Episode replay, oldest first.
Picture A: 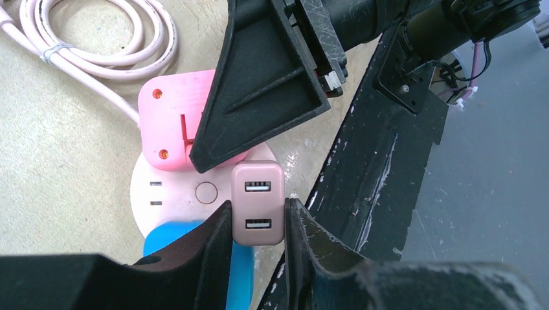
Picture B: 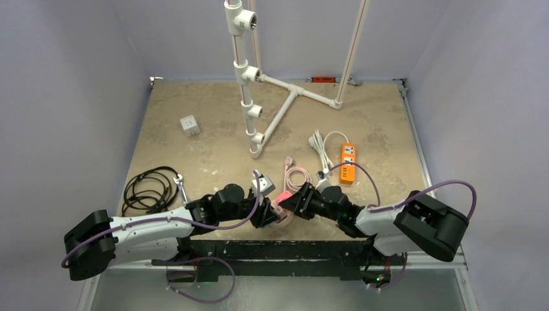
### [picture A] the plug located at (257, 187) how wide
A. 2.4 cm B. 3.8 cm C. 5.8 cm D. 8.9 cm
A. 2.4 cm

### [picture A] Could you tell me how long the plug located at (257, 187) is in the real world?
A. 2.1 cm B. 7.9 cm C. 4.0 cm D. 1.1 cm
C. 4.0 cm

